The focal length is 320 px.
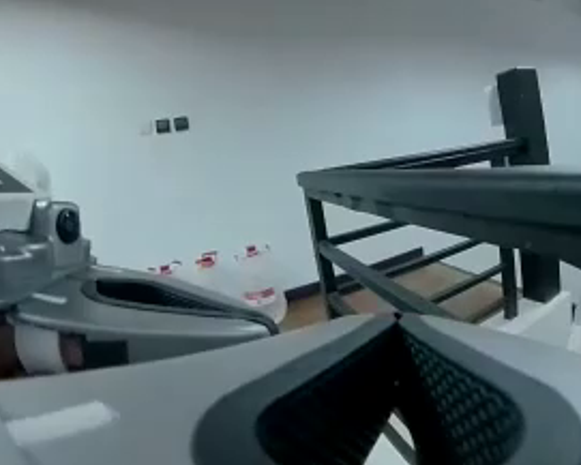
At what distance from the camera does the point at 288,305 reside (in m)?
2.497

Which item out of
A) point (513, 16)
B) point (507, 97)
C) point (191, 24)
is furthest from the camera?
point (513, 16)

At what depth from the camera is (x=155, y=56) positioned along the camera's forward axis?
205.2 cm

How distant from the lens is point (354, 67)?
227.6 cm

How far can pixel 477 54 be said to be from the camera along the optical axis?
8.013 ft

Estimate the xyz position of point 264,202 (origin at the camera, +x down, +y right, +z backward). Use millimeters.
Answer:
(-209, -185, -2371)

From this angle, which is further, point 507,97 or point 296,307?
point 296,307

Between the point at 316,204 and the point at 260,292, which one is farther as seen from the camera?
the point at 260,292

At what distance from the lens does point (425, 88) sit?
2.416 metres

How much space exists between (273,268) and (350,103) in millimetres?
1346

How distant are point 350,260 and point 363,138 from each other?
1.806m

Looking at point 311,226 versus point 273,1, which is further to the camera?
point 273,1

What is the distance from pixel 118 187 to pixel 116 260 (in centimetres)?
47.7

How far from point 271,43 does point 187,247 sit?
1.538 metres

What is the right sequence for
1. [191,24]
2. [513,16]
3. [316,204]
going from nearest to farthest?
[316,204], [191,24], [513,16]

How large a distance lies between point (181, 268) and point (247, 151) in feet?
2.926

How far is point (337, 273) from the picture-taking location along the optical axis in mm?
2589

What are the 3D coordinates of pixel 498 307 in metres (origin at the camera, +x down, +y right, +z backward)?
(0.414, 0.965, -1.365)

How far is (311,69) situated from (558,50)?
337.5 centimetres

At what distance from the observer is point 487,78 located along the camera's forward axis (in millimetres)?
2521

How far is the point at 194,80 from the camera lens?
2128mm

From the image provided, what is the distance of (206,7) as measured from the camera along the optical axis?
2015mm

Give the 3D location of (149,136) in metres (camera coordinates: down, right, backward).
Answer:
(-0.598, -0.971, -2.165)
